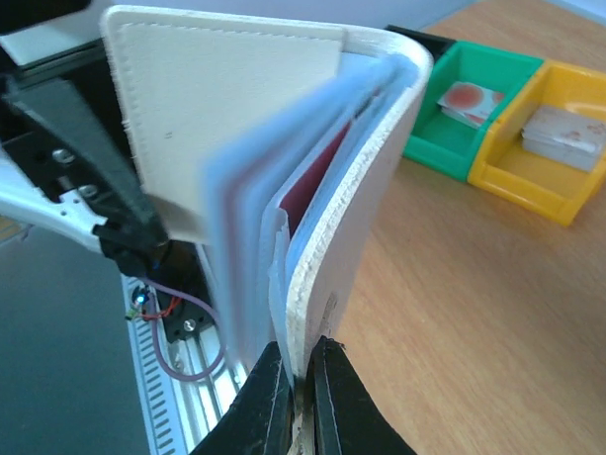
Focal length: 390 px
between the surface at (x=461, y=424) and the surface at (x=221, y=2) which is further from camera surface at (x=221, y=2)
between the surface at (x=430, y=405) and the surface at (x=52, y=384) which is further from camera surface at (x=52, y=384)
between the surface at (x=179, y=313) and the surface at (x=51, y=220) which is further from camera surface at (x=179, y=313)
